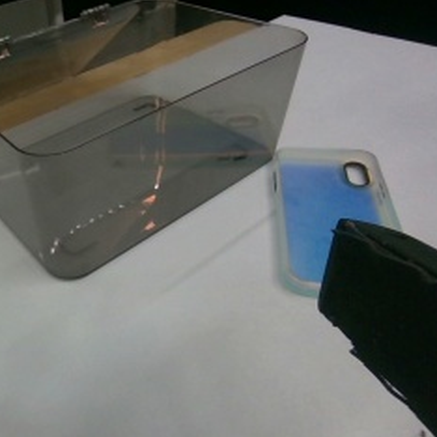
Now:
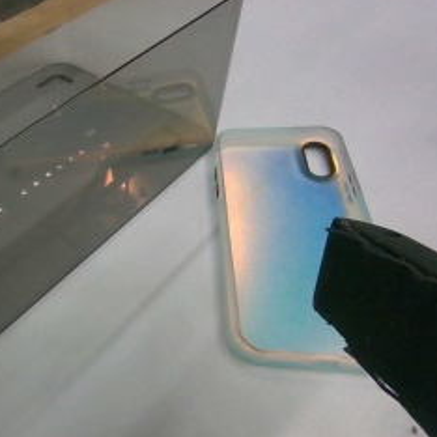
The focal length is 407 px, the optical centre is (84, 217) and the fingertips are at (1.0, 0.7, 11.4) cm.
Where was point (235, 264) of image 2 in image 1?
[288, 232]
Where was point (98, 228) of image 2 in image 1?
[181, 204]
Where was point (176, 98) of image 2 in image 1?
[244, 125]
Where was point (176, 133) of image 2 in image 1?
[244, 148]
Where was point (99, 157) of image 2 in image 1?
[184, 158]
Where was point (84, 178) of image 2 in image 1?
[172, 171]
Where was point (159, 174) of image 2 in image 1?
[230, 174]
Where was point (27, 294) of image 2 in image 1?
[130, 237]
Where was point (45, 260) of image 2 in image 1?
[146, 215]
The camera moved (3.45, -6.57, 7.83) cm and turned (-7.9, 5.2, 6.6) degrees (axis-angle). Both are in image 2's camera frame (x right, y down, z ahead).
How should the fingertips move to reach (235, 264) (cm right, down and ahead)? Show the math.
Same point in image 1: (288, 232)
Lens distortion: small
Without the rotation = (288, 232) rotated by (7.9, -5.2, -6.6) degrees = (242, 156)
Shift in y = 156 - 264 = -108 px
Pixels from centre = 156 - 217 = -61 px
Depth = (focal length * move down - pixels from centre * move ahead) / shift = (407 * (-6.57) - (-61) * 7.83) / (-108) = (-2673.99 - (-477.63)) / (-108) = -2196.36 / (-108) = 20.3 cm
Right of the camera = (x - centre x) * depth / focal length = (235 - 84) * 20.3 / 407 = 7.5 cm
Down from the camera = (y - centre y) * depth / focal length = (264 - 217) * 20.3 / 407 = 2.3 cm
Offset = (right, down, depth) - fingertips = (7.5, 2.3, 20.3) - (1.0, 0.7, 11.4) = (6.5, 1.6, 8.9) cm
Is that point where the fingertips would close? no
